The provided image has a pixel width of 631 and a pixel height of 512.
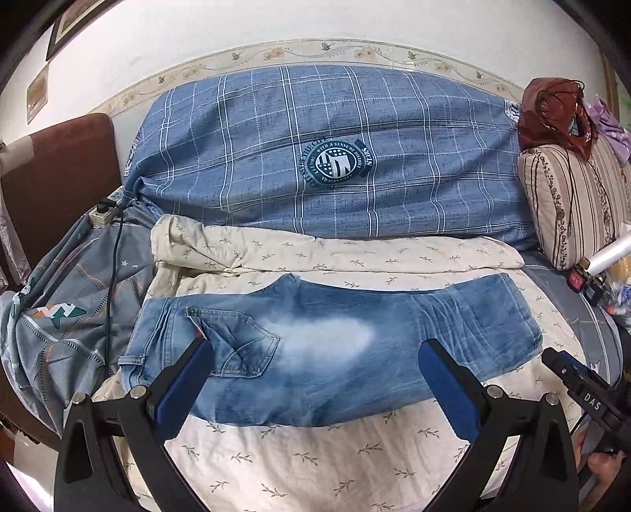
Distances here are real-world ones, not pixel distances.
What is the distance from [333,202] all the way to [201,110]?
1.253ft

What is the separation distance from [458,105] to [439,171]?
0.207m

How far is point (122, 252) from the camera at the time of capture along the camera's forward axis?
0.385m

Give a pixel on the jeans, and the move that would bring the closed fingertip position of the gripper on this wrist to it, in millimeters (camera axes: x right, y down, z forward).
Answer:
[327,347], offset (17, 63, 169)

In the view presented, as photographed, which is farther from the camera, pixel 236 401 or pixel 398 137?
pixel 398 137

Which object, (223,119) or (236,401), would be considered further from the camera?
(223,119)

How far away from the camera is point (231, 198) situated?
44.7cm

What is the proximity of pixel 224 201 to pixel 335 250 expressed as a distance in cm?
24.6

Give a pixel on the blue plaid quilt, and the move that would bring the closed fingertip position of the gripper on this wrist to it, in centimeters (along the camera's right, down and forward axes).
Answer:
(335, 158), offset (4.5, -27.4, 34.4)

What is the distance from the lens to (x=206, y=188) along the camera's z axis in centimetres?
45.8

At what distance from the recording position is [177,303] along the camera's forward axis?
31.3 centimetres

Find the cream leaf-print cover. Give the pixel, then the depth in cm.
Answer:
(316, 461), 19.5 cm

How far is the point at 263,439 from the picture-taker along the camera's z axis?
215mm

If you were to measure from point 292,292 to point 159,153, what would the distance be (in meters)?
0.452

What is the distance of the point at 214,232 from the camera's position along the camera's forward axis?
0.489 meters

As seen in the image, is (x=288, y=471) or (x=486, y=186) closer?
(x=288, y=471)

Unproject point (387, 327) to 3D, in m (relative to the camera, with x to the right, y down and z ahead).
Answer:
(0.097, 0.076, 0.307)

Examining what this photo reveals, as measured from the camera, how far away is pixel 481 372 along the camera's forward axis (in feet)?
0.781

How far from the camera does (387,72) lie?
43.9 cm

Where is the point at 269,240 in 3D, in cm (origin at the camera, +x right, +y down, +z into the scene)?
(-9.7, -6.4, 51.1)
